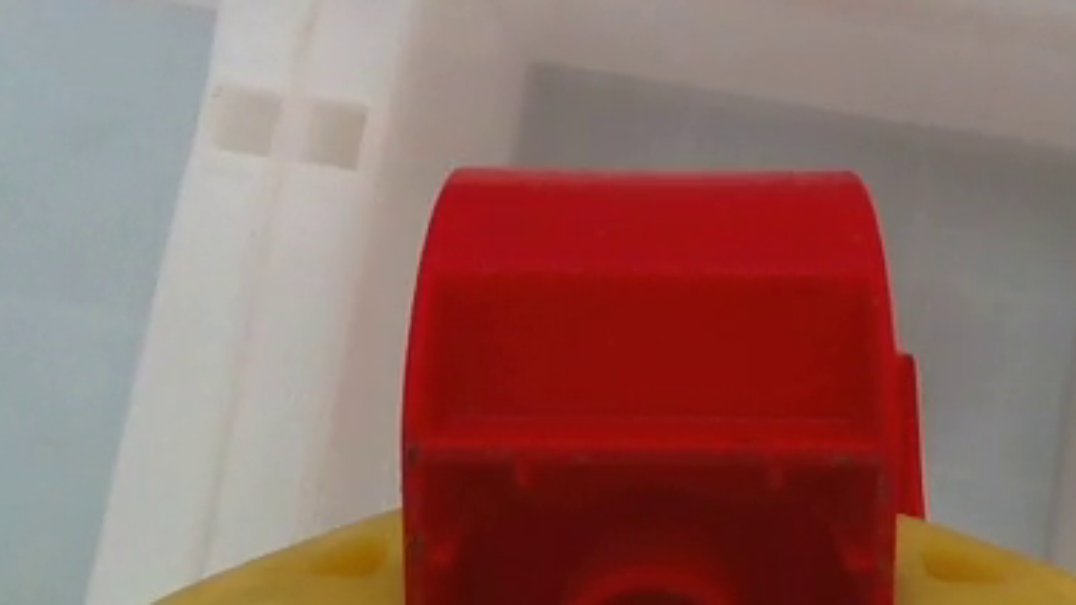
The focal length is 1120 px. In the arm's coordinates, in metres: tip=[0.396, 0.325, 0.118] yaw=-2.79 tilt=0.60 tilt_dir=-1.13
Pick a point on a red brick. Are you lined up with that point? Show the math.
Red brick: pixel (652, 449)
Going straight down, the gripper lands at: (672, 570)
Gap right in the picture ~ 0.001 m
Gap up in the picture ~ 0.014 m
Picture right, in the arm's axes = (cos(yaw), sin(yaw)) = (cos(-2.79), sin(-2.79)) = (-0.939, -0.344)
Picture up, in the arm's axes = (-sin(yaw), cos(yaw)) = (0.344, -0.939)
Move = gap right * picture right + gap up * picture up = 0.001 * (-0.939, -0.344) + 0.014 * (0.344, -0.939) = (0.004, -0.013) m
New position = tip + move = (0.396, 0.325) + (0.004, -0.013) = (0.400, 0.312) m
Distance to move = sqrt(0.004**2 + (-0.013)**2) = 0.014 m
Lined up (within 0.02 m)? 0.014 < 0.02, so yes
